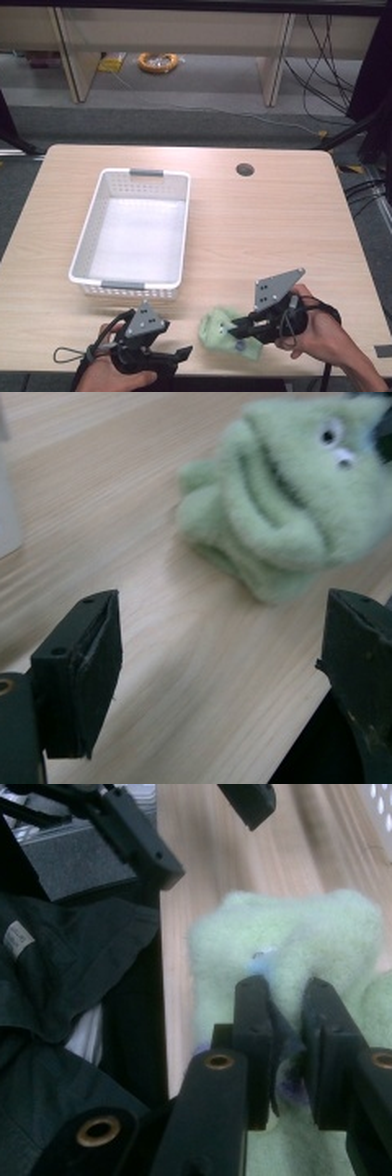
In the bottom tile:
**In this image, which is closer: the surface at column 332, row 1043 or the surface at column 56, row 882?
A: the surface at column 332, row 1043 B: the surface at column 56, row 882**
A

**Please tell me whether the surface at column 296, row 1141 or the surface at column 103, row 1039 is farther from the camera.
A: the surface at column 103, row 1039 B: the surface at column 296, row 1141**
A

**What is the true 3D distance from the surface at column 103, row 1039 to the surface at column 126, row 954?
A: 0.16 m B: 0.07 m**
B

